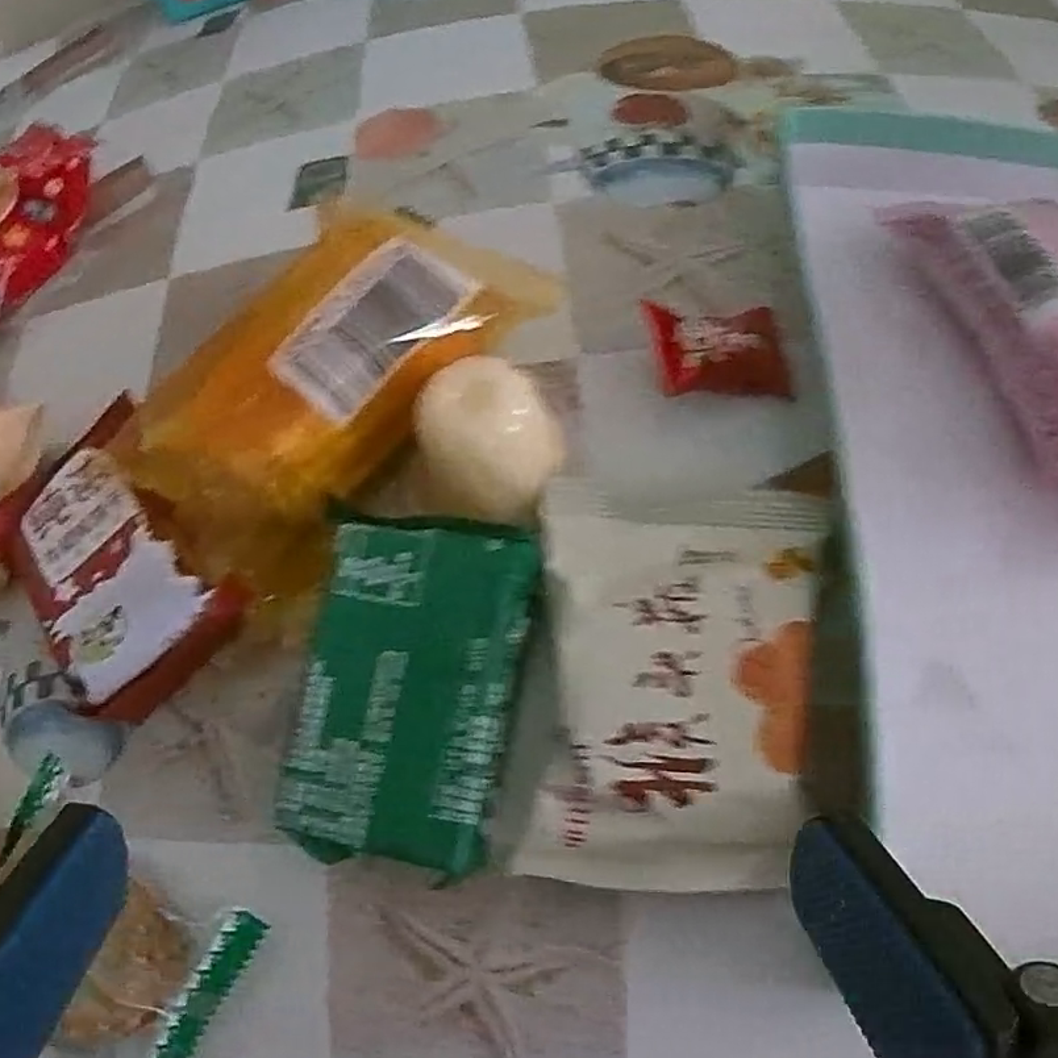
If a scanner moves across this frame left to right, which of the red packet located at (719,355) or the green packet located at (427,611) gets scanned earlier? The green packet
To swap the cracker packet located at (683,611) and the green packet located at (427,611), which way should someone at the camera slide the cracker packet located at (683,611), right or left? Left
